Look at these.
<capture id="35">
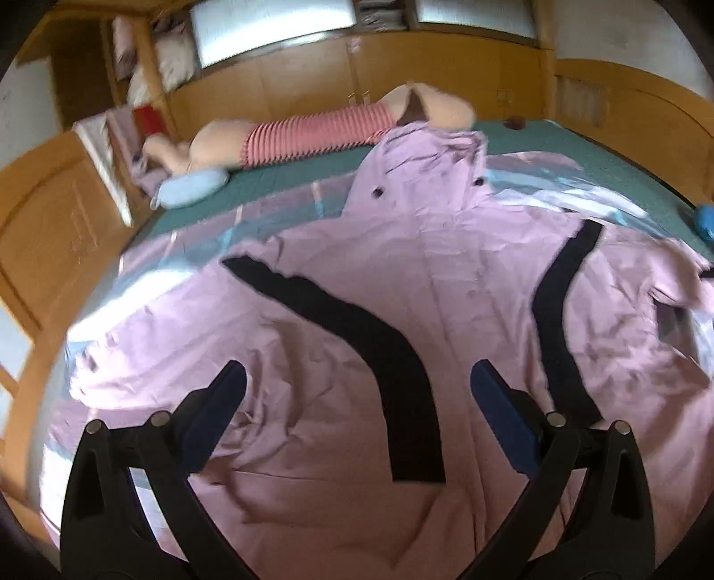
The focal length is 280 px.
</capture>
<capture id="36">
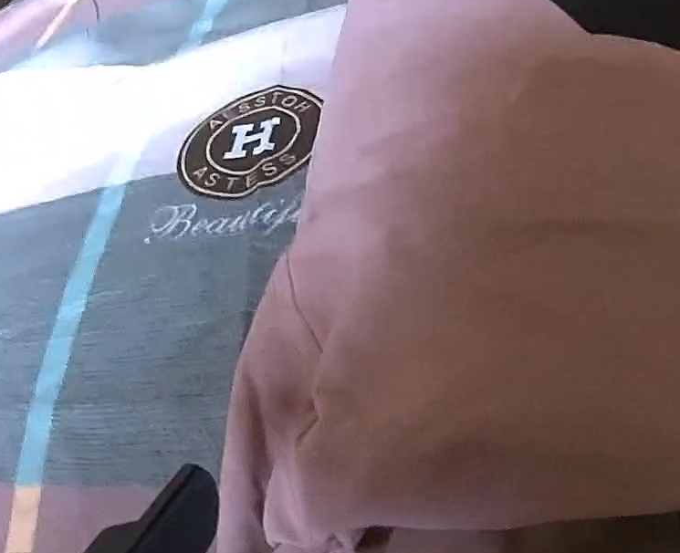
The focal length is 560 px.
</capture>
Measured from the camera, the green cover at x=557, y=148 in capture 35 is 826 millimeters away.
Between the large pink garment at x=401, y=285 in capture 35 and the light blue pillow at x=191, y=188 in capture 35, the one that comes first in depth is the large pink garment.
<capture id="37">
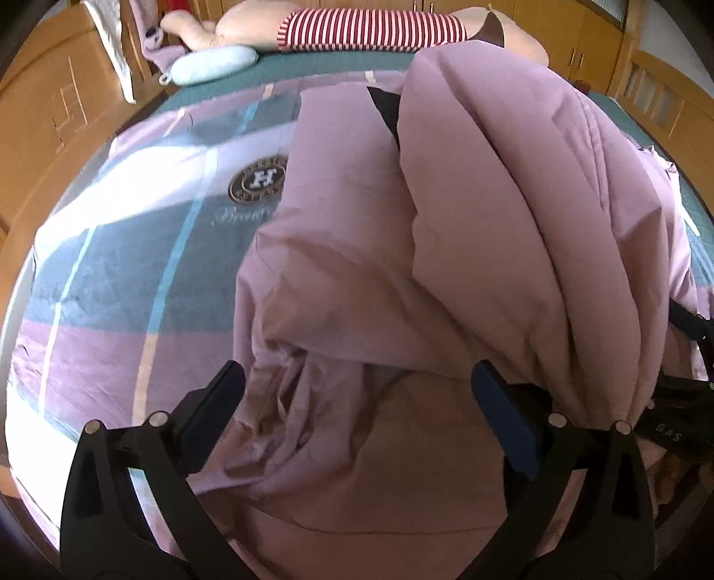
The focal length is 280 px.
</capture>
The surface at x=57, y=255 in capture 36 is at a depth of 270 millimeters.
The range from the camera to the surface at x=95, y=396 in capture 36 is 215 millimeters.
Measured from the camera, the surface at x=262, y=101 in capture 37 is 405 millimeters away.
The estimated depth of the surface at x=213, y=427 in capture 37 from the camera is 76 millimeters.
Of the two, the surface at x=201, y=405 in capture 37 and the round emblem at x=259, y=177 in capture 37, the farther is the round emblem at x=259, y=177 in capture 37.
